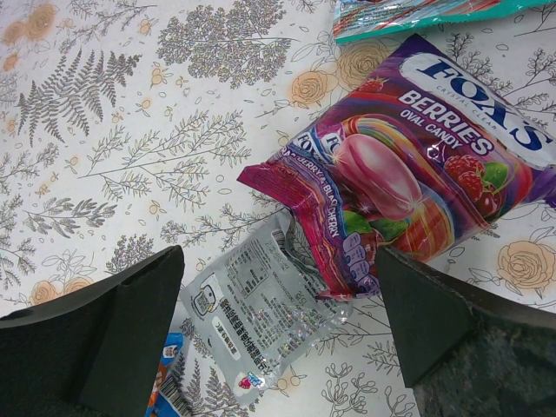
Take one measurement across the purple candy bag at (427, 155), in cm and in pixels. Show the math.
True size: about 12.6 cm
Endpoints: (309, 241), (504, 101)
Apparent size = sqrt((504 - 309)^2 + (241 - 101)^2) = 240 px
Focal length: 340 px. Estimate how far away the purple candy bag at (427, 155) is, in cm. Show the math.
Distance = focal length * true size / apparent size = 340 * 12.6 / 240 = 17.9 cm
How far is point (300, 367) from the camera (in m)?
0.21
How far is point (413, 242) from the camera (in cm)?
15.7
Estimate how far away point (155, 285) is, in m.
0.12
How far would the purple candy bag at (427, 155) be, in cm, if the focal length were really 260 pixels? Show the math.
Distance = focal length * true size / apparent size = 260 * 12.6 / 240 = 13.7 cm
